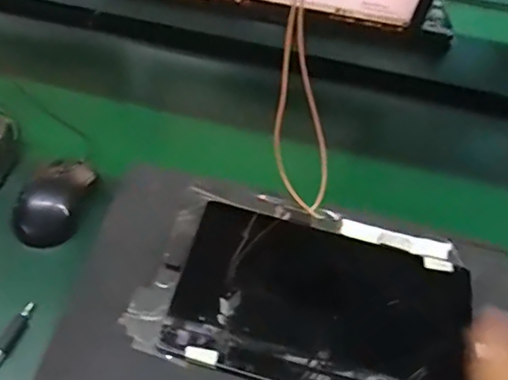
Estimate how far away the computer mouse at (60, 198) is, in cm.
55.0
